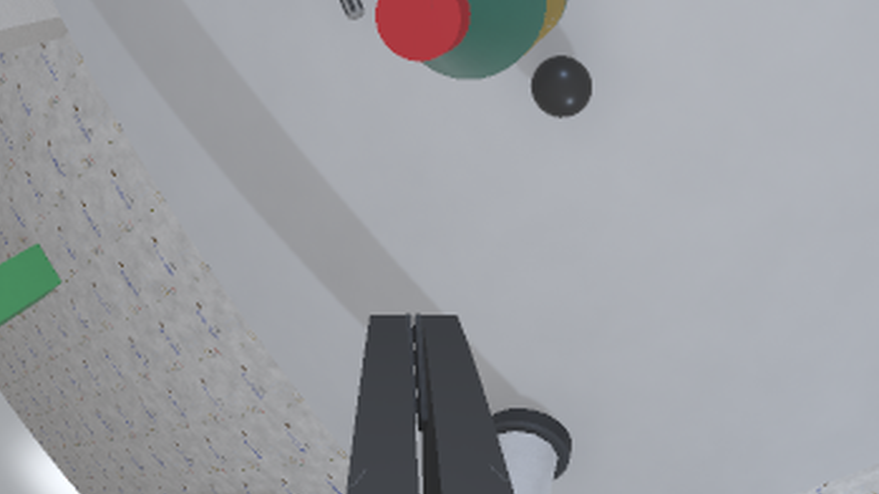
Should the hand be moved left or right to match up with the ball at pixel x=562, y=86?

right

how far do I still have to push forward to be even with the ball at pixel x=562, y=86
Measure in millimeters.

215

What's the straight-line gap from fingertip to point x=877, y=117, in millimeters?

373

